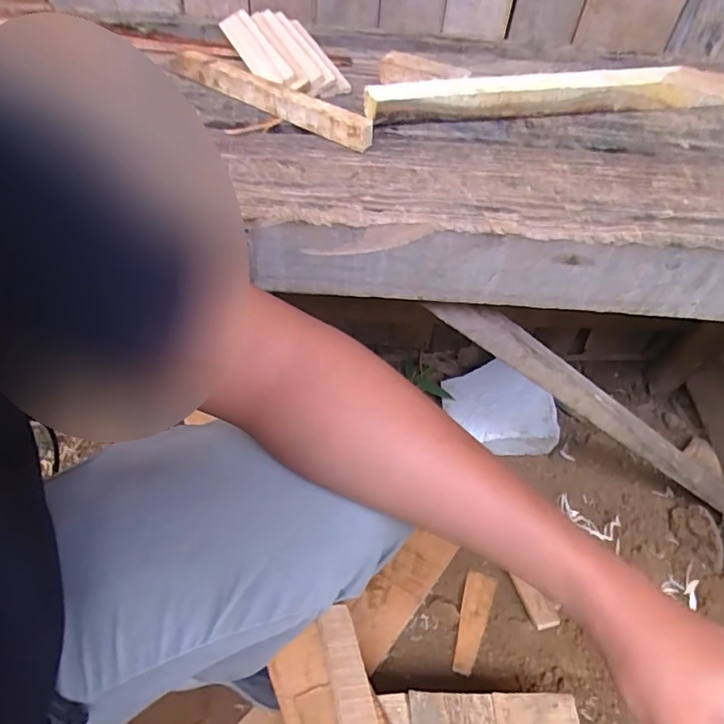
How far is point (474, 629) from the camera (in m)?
0.74
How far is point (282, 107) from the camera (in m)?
0.44
